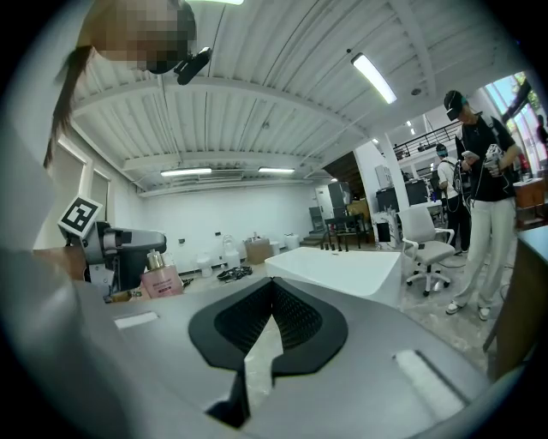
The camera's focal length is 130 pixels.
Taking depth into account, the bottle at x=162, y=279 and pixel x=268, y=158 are 3335 mm apart.
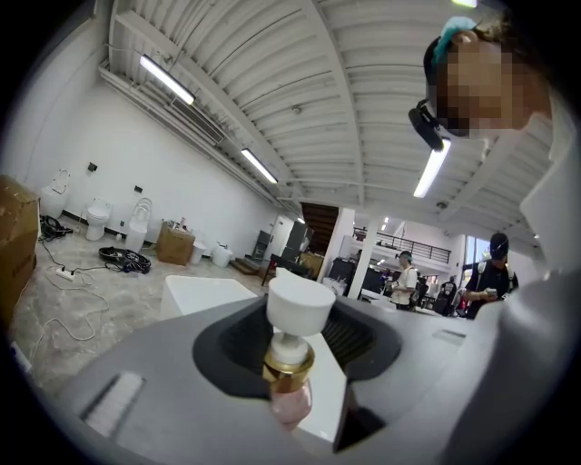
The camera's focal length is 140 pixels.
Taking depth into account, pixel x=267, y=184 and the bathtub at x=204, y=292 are 3803 mm apart.
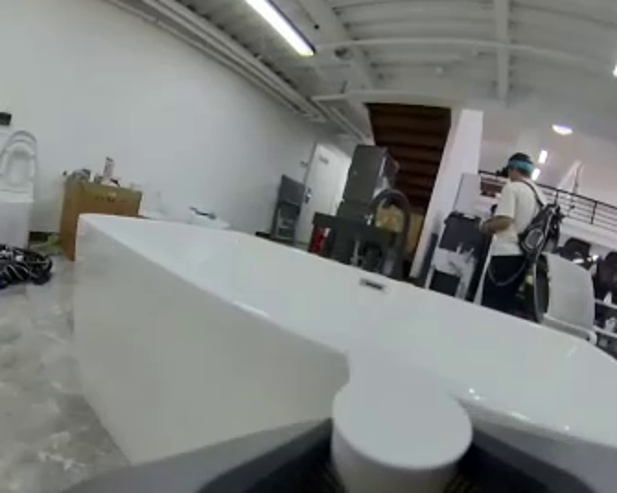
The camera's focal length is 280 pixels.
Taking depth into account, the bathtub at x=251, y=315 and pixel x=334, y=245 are 3201 mm apart.
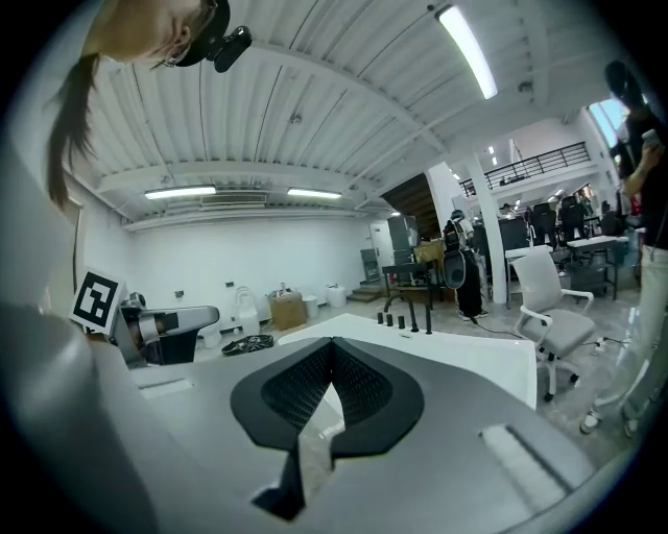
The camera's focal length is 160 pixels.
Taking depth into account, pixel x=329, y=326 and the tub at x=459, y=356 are 992 mm apart.
